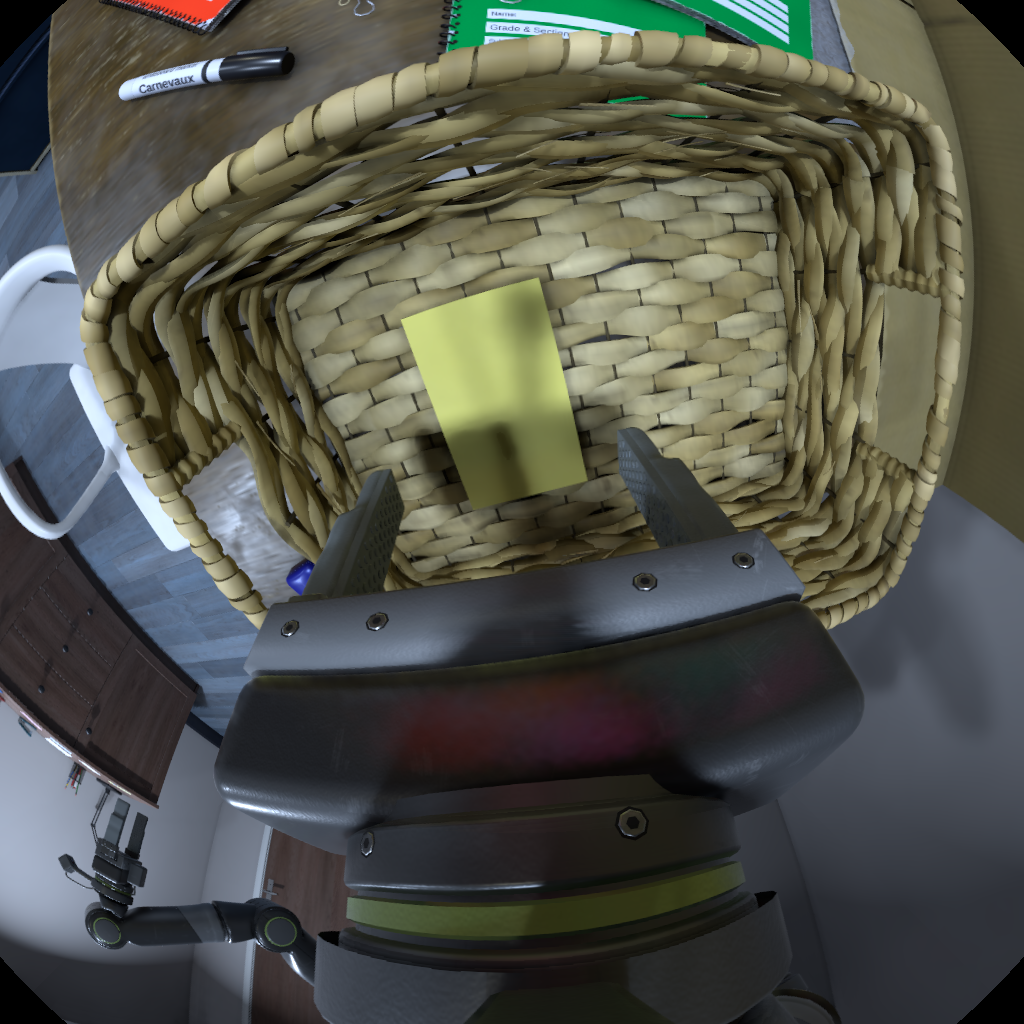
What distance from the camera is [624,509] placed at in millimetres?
281

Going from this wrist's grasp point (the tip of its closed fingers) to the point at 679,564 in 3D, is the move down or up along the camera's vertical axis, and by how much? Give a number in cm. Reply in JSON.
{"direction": "down", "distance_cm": 2.7}

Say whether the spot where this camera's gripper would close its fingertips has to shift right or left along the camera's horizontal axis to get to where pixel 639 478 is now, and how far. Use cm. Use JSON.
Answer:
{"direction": "right", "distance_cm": 4.5}

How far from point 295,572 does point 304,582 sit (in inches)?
0.42

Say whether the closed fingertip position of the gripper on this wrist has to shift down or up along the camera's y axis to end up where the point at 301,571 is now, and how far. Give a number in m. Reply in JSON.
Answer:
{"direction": "down", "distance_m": 0.063}

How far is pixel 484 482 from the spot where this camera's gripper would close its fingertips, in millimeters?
93

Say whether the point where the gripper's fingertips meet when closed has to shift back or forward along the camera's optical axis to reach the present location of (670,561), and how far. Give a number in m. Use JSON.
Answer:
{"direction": "back", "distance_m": 0.089}

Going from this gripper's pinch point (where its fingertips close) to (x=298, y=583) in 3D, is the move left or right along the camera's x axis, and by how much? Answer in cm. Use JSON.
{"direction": "left", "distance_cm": 16.5}

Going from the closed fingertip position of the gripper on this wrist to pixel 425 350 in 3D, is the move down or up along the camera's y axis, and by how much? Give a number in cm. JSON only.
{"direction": "up", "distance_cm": 7.0}

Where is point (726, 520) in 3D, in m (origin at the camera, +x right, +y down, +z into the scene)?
(0.057, 0.002, 0.099)

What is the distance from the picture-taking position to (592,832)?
32mm

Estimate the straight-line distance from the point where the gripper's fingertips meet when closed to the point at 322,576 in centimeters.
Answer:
8.4

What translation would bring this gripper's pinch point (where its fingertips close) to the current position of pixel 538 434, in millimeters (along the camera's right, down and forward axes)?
(18, -29, 76)

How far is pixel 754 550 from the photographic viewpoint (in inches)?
2.80

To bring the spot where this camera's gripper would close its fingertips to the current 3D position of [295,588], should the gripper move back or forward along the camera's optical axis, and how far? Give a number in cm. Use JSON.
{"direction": "forward", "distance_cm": 12.8}

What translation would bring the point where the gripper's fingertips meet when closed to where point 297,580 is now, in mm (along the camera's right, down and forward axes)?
(-165, 71, 122)

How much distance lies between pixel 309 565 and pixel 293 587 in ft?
0.095

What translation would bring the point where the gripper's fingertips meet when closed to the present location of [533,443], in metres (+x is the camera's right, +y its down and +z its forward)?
(0.015, -0.024, 0.079)

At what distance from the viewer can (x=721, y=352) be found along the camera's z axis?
0.709 feet
